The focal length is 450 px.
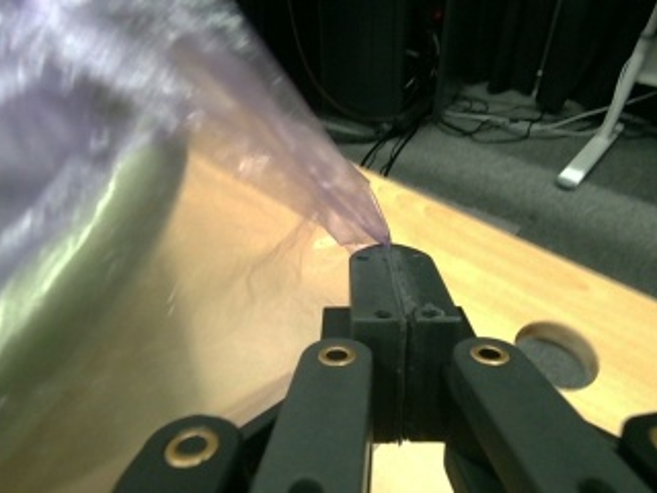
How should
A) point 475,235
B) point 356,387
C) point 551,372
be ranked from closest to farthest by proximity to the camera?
point 356,387 < point 551,372 < point 475,235

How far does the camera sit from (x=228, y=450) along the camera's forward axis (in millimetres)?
55

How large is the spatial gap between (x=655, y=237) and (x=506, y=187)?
444mm

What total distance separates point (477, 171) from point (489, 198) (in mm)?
147

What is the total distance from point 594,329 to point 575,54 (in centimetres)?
171.2

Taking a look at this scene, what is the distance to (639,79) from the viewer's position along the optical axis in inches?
55.74

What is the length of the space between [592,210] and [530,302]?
4.092 feet

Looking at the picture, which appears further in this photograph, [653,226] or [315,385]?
[653,226]

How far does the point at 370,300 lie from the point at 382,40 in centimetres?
147.7

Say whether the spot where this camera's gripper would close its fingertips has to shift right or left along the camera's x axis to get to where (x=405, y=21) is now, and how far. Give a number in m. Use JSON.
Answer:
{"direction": "right", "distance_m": 0.225}

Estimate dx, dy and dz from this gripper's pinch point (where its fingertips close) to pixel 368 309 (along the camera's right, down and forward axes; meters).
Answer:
(-0.007, 0.005, -0.031)

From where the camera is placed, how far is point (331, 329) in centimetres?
8.5

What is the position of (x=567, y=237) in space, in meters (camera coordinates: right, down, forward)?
(0.691, -0.027, 1.255)

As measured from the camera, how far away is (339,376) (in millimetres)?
65

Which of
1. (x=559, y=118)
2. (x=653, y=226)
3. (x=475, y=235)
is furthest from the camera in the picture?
(x=559, y=118)

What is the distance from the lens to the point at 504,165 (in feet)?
5.002

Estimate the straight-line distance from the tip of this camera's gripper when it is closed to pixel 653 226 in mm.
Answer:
1495

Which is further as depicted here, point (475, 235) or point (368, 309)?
point (475, 235)

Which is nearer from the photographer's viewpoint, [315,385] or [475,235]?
[315,385]

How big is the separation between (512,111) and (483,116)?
5.47 inches

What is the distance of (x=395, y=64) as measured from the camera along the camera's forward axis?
1.434 m

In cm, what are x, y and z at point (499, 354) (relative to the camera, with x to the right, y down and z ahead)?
(2.7, 1.7, 7.0)

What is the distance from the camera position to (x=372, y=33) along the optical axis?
1.392 m

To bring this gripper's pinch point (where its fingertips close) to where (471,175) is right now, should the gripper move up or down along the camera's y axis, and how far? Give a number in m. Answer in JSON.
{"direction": "up", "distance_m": 0.247}

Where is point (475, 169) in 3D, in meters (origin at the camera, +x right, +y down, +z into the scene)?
(0.508, -0.266, 1.520)

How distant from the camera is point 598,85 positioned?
1.637m

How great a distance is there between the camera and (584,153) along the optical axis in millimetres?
1500
